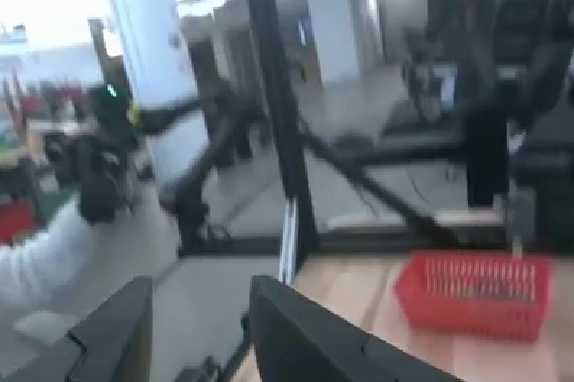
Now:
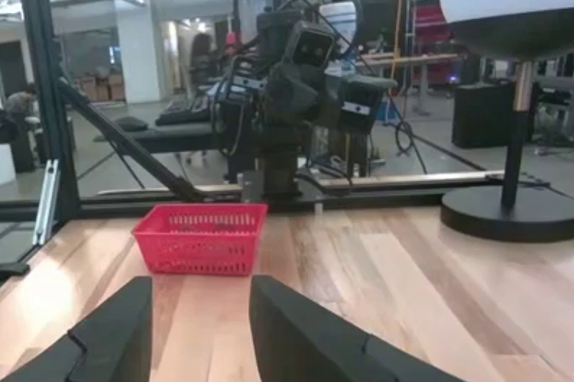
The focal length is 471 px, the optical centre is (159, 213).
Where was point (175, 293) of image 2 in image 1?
[447, 356]
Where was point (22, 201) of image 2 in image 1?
[260, 236]
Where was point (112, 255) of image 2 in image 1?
[363, 304]
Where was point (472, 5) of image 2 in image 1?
out of view
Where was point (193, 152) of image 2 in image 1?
[422, 162]
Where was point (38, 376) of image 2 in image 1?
on the gripper
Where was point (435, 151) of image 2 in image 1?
out of view
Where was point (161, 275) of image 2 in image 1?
[425, 334]
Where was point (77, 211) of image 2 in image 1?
[315, 249]
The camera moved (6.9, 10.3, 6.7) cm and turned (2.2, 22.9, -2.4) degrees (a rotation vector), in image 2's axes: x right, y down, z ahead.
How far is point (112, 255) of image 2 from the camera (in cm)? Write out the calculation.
Match in image 1: (363, 304)
Lens distortion: small
Without the rotation = (363, 304) rotated by (-2.2, -22.9, 2.4) degrees = (160, 319)
Shift in y = 319 - 255 = 64 px
Pixels from centre = 319 - 213 = 106 px
Depth = (focal length * move down - pixels from centre * move ahead) / shift = (471 * 10.3 - 106 * 6.7) / 64 = (4851.3 - 710.2) / 64 = 4141.1 / 64 = 64.7 cm
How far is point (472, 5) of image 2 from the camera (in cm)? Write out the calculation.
Match in image 1: out of view, so can't triangulate
Depth ~ 52.8 cm
